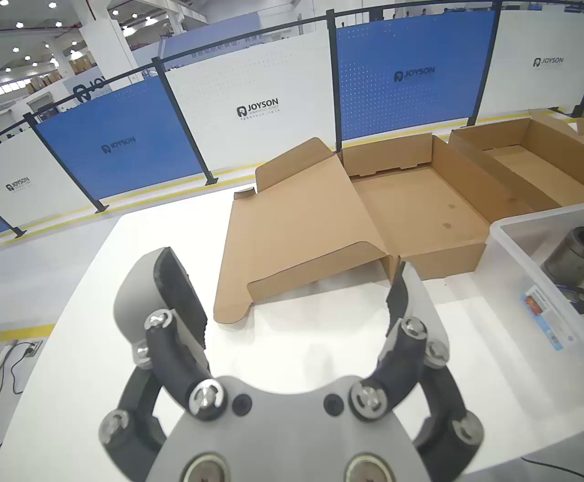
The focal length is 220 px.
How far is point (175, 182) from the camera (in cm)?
256.1
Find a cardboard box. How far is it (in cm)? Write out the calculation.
Position in the image: (311, 223)
Opposite edges: (226, 240), (499, 181)
Size in the image = √((499 - 226)² + (240 - 181)²) = 279 px
True size ≈ 48.7 cm
Distance from the camera = focal length · true size / size in the image = 220 · 48.7 / 279 = 38.4 cm
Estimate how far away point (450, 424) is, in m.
0.06
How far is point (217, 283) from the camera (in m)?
0.38
